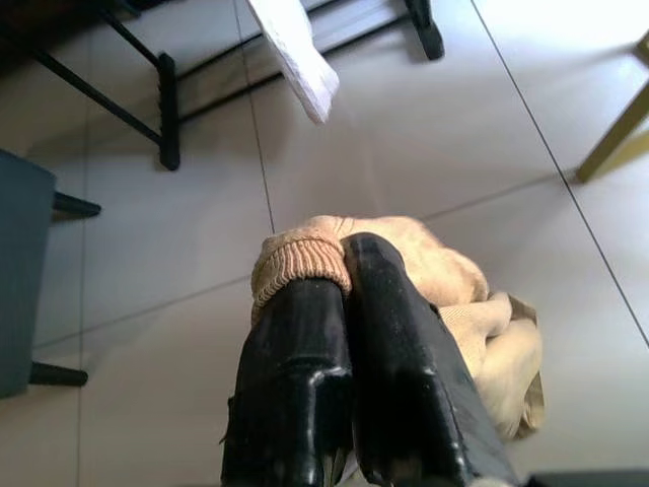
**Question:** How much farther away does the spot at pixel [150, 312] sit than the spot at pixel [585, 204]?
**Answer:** Around 226 mm deeper.

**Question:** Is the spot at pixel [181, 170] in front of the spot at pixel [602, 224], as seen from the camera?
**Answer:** no

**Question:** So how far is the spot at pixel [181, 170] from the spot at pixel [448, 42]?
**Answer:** Estimated: 682 mm.

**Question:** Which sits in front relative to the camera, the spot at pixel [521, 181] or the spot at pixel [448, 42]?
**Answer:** That's the spot at pixel [521, 181].

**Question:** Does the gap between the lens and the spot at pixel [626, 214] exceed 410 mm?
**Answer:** yes

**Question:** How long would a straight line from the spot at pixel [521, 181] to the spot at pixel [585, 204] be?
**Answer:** 108 mm

